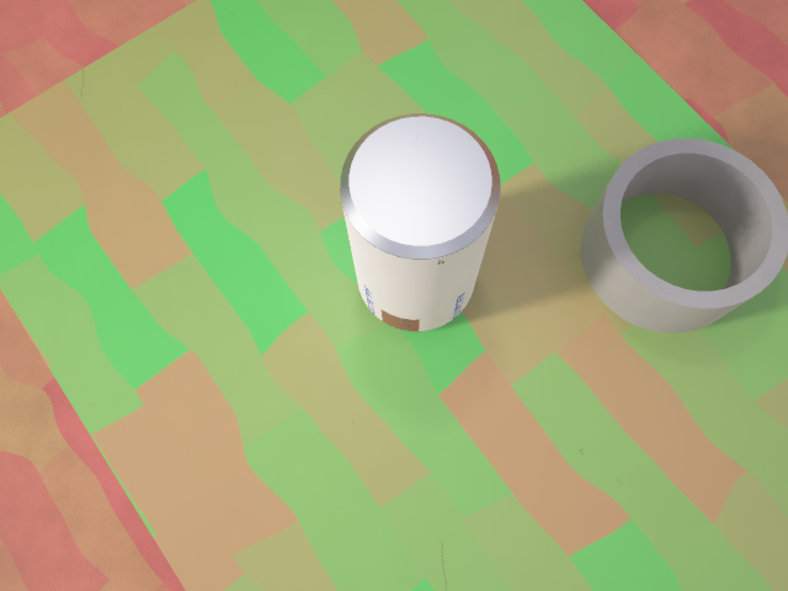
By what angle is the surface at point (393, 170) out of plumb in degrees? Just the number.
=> 90
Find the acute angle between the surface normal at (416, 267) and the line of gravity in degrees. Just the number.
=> 90
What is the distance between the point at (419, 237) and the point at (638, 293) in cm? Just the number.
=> 14
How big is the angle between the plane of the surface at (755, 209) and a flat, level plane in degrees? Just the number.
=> 90
